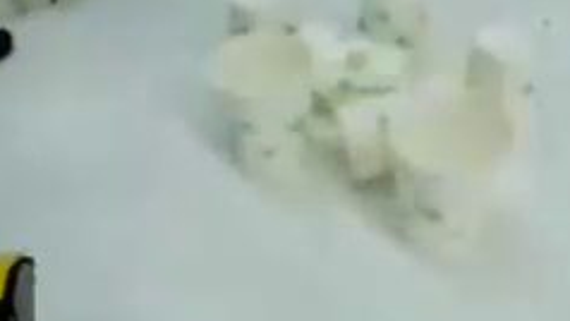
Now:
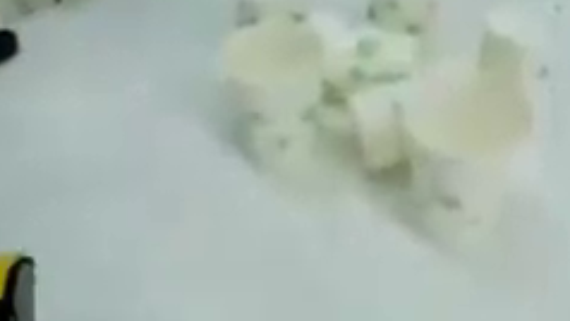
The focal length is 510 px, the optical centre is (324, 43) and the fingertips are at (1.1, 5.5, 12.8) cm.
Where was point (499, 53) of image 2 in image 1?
[484, 69]
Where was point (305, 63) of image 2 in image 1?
[295, 74]
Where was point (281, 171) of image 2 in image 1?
[270, 179]
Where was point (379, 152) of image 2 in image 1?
[365, 163]
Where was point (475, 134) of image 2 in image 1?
[458, 149]
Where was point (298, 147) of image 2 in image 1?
[286, 156]
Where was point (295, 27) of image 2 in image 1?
[287, 38]
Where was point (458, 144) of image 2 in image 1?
[441, 159]
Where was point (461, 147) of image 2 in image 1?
[444, 162]
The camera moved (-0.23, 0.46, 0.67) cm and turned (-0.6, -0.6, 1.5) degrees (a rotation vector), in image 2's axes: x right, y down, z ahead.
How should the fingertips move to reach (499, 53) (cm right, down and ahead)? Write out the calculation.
Match in image 1: (484, 69)
Lens distortion: small
With the camera's turn undone = (484, 69) rotated by (0.6, 0.6, -1.5) degrees = (490, 59)
Shift in x = 490 − 499 = -9 px, too small to triangulate
Depth ≈ 32.3 cm
Right of the camera ≈ 11.5 cm
Down from the camera ≈ 0.7 cm
Offset = (right, down, depth) − fingertips = (11.5, 0.7, 32.3) − (1.1, 5.5, 12.8) = (10.4, -4.8, 19.5) cm
Between the fingers? no
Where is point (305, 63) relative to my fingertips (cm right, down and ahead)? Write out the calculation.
Match in image 1: (295, 74)
Lens distortion: small
With the camera's turn undone = (295, 74) rotated by (0.6, 0.6, -1.5) degrees = (301, 69)
Shift in y = 69 − 63 = 6 px, too small to triangulate
Depth ≈ 31.6 cm
Right of the camera = (x − centre x) × depth ÷ focal length = (305 − 324) × 31.6 ÷ 510 = -1.2 cm
Down from the camera = (y − centre y) × depth ÷ focal length = (63 − 43) × 31.6 ÷ 510 = 1.2 cm
Offset = (right, down, depth) − fingertips = (-1.2, 1.2, 31.6) − (1.1, 5.5, 12.8) = (-2.3, -4.3, 18.8) cm
Between the fingers? no
